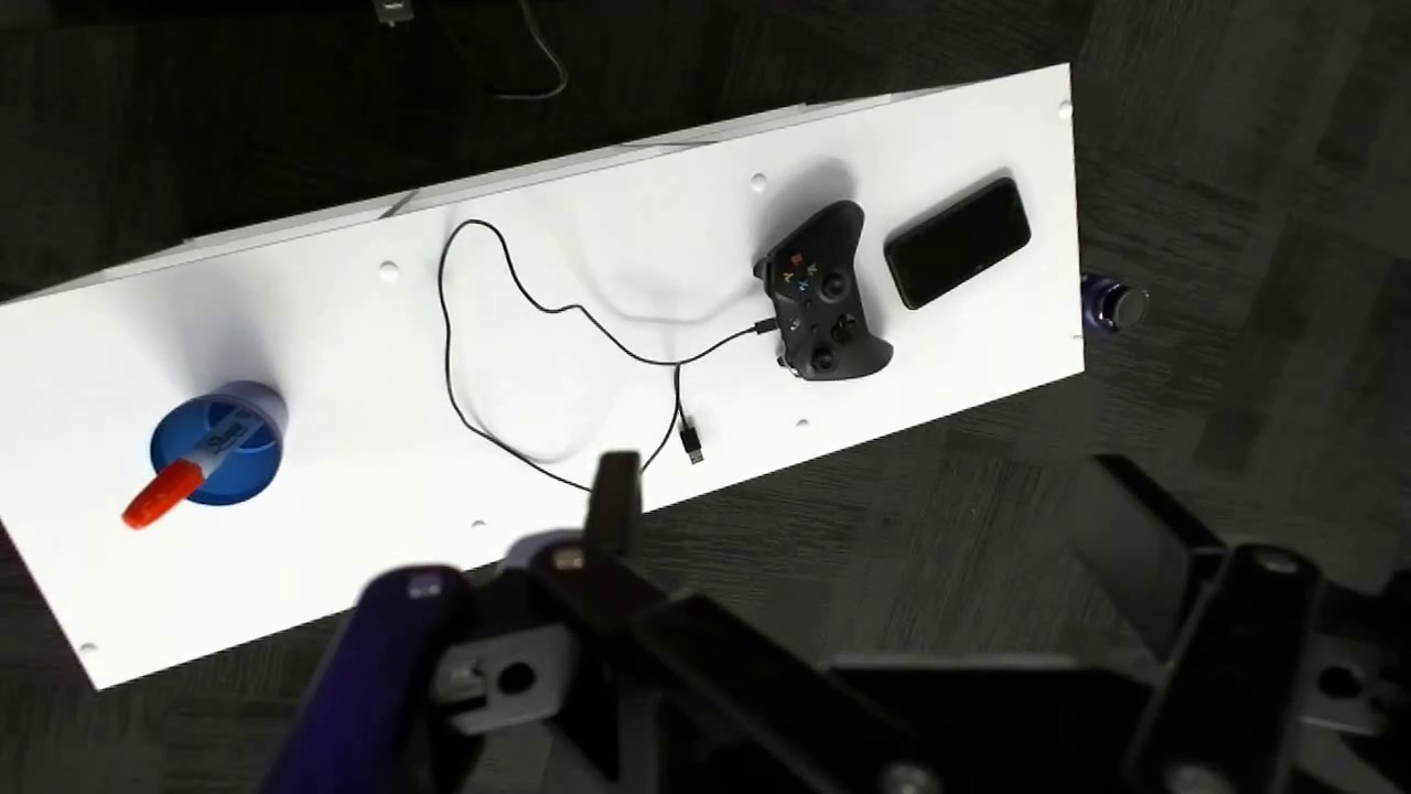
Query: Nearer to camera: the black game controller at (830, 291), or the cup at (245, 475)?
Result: The cup
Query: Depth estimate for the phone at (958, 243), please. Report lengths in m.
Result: 0.736 m
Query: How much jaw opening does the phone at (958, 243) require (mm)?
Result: 69 mm
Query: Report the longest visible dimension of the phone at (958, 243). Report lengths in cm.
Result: 14.2 cm
